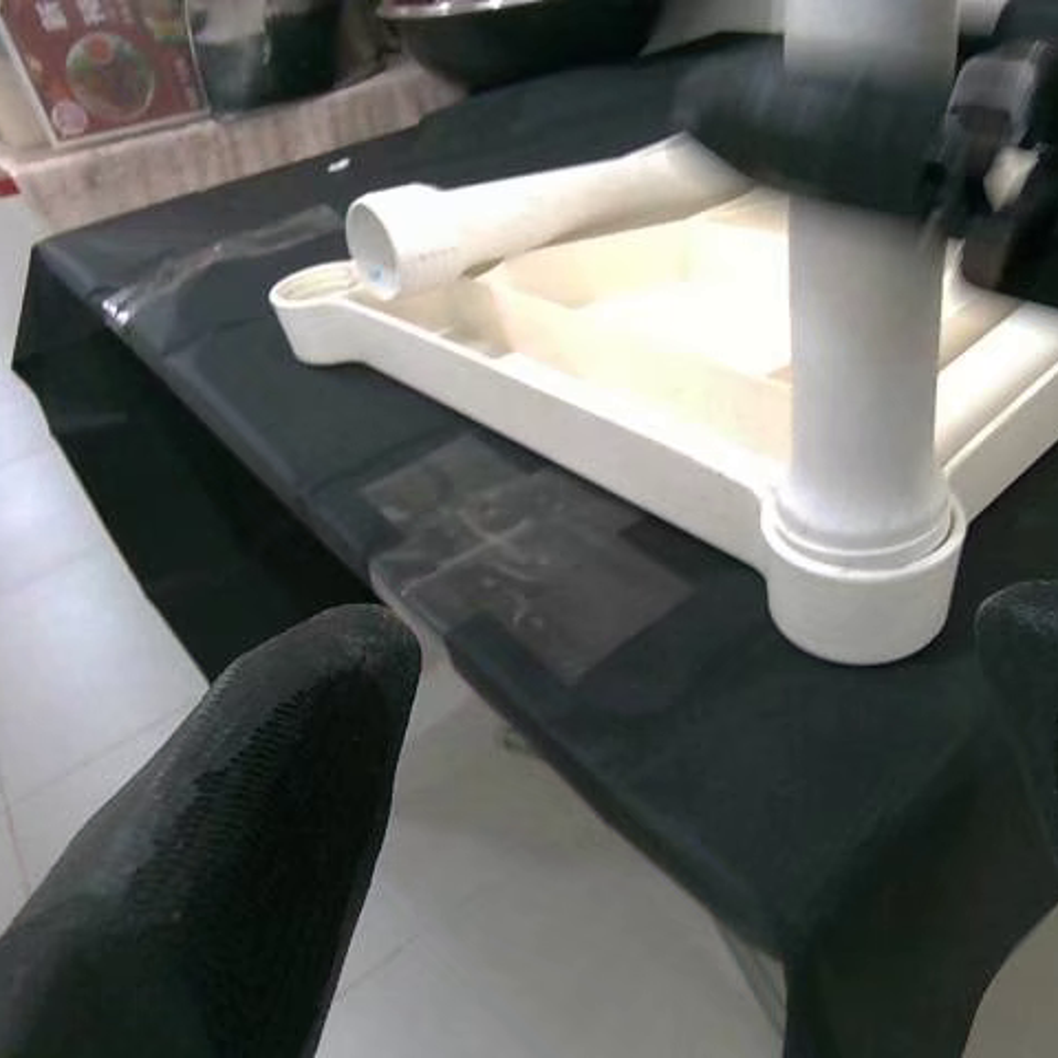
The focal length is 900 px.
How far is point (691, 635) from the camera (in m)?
0.265
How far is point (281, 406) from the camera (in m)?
0.417
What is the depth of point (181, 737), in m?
0.071
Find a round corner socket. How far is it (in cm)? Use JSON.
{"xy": [847, 616], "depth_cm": 23.0}
